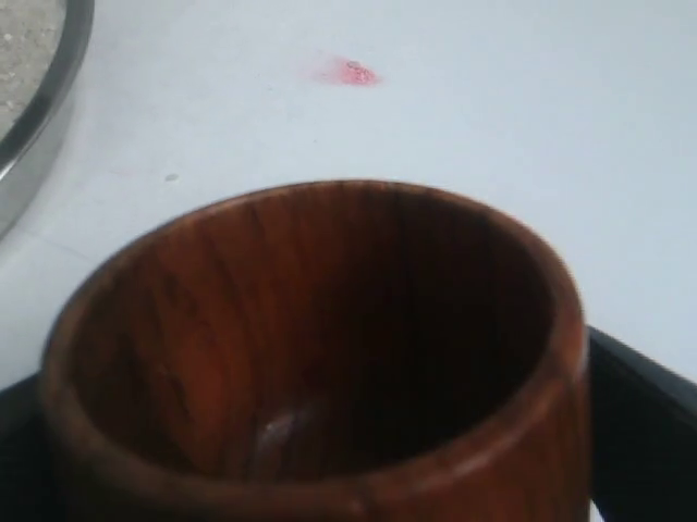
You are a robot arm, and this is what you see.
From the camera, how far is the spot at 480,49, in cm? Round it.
22
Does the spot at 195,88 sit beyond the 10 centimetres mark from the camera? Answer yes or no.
Yes
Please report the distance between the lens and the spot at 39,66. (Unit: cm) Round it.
17
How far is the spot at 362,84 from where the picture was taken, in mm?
208
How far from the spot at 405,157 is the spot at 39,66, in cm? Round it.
12
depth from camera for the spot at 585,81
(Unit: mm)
207
